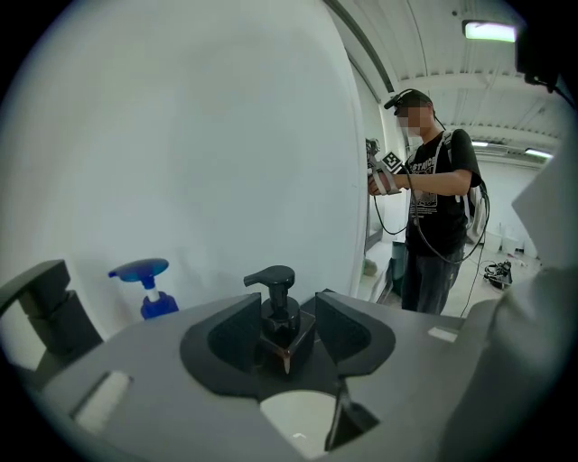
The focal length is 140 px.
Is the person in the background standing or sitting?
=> The person is standing.
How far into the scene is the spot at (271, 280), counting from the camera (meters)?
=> ~0.119 metres
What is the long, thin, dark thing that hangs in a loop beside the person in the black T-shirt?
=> A cable
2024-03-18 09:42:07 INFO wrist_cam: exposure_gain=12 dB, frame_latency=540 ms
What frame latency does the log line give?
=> 540 ms
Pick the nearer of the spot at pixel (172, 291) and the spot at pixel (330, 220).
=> the spot at pixel (172, 291)
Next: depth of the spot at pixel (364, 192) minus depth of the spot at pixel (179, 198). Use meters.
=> ~0.318 metres
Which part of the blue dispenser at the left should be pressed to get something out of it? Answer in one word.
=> Top
